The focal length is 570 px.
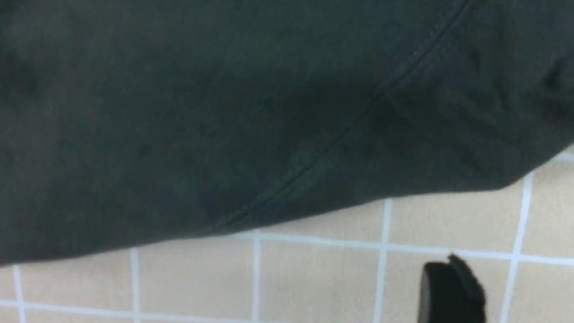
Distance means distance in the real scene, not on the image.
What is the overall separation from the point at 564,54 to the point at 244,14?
105mm

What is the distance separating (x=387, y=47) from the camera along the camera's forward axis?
7.35 inches

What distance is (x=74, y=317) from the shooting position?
0.773ft

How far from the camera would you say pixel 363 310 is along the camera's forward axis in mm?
220

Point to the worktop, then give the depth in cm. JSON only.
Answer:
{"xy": [317, 290], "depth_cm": 22.0}

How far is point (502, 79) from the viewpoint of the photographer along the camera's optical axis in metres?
0.183

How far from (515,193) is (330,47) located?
8.5 centimetres

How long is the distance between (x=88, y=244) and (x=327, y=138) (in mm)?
97

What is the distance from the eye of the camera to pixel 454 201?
0.205m

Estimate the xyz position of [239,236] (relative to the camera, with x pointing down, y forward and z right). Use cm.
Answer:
(2.9, 21.8, -1.8)

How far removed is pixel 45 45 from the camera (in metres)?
0.201

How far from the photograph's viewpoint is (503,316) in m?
0.215

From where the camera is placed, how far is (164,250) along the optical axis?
8.76 inches

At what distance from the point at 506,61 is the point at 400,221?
6.8 cm

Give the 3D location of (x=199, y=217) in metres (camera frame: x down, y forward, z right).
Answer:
(0.020, 0.206, -0.031)
